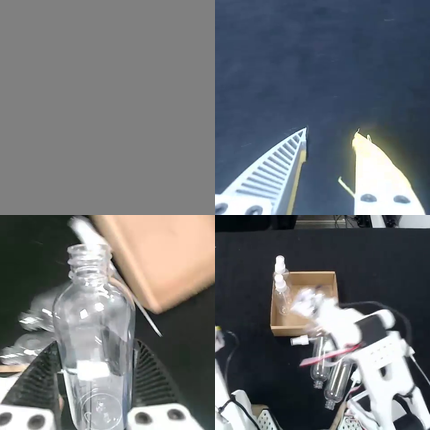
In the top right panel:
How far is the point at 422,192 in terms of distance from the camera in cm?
19.2

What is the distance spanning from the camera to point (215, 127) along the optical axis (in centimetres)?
20.2

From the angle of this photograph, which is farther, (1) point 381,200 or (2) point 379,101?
(2) point 379,101

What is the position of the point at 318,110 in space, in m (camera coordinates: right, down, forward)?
(-0.004, 0.003, 0.203)

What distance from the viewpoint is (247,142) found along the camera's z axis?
20.0cm

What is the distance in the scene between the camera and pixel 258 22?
0.22m

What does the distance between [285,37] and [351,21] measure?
7.3cm

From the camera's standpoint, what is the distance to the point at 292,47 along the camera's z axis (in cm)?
21.4

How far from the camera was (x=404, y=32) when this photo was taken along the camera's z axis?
21.5 centimetres

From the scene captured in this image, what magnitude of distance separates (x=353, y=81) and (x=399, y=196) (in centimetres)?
14.4

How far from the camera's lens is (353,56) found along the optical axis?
0.695 feet

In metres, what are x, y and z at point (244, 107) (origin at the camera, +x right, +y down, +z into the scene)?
(-0.077, 0.000, 0.204)

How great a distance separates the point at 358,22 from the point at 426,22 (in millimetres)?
74

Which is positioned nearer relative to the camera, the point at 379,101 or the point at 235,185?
the point at 235,185

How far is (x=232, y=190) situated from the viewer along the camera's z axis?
0.264ft

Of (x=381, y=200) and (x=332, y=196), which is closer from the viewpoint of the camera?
(x=381, y=200)

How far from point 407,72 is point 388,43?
0.124 ft

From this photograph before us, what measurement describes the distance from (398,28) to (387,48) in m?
0.03

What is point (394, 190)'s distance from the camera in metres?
0.08

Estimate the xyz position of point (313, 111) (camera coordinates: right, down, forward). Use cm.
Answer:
(-0.9, 0.4, 20.3)

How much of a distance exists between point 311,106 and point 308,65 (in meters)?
0.04
